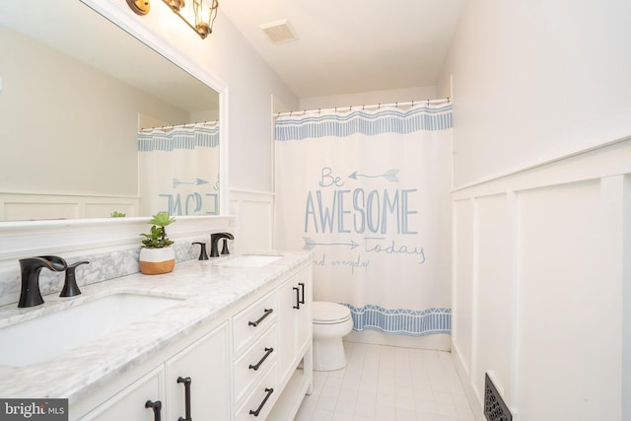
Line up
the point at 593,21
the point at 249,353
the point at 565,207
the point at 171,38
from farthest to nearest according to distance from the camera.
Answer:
1. the point at 171,38
2. the point at 249,353
3. the point at 565,207
4. the point at 593,21

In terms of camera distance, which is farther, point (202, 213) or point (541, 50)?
point (202, 213)

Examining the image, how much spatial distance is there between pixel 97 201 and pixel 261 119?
4.79 feet

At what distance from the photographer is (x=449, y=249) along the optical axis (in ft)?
6.96

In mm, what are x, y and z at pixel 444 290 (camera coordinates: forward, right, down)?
(2135, 991, 615)

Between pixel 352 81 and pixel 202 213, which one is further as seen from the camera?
pixel 352 81

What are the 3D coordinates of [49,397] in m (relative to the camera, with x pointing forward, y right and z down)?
(0.39, -0.37, 0.26)

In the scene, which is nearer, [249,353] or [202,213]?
[249,353]

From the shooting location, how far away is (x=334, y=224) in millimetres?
2342

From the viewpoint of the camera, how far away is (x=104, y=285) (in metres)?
0.95

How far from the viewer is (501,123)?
1136 mm

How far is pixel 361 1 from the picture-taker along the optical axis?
1645 mm

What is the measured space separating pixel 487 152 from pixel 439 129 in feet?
3.01

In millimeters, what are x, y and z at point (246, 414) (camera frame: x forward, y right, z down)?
(941, -233, 693)

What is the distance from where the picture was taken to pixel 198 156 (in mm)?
1557

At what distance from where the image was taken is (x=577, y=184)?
683 millimetres

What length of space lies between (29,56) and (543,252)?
5.38 feet

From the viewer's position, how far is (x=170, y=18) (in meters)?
1.32

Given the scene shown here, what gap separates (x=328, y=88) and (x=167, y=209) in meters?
2.13

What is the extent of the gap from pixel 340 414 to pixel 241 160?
1.66 meters

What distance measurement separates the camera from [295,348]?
4.63 ft

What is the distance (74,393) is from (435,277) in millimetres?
2183

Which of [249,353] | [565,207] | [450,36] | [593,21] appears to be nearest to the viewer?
[593,21]
